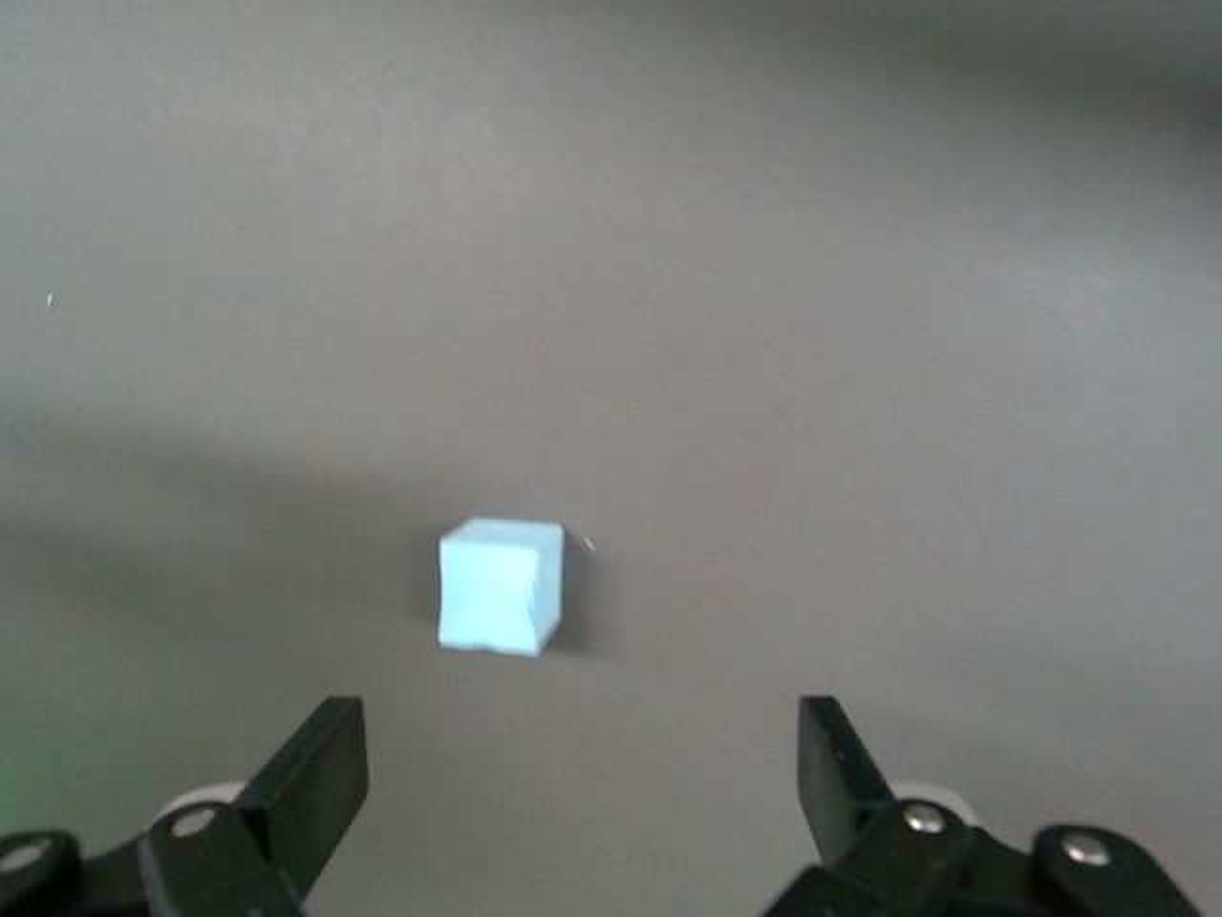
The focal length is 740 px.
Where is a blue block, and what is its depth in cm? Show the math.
Location: (503, 564)
Edge pixels: (442, 583), (560, 589)
Apparent size = sqrt((560 - 442)^2 + (589 - 583)^2) = 118 px
True size ≈ 7.2 cm
Distance = focal length * true size / apparent size = 740 * 7.2 / 118 = 45.2 cm
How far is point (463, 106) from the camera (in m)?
0.44
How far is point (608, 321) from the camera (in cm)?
44.8
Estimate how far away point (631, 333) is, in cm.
44.8
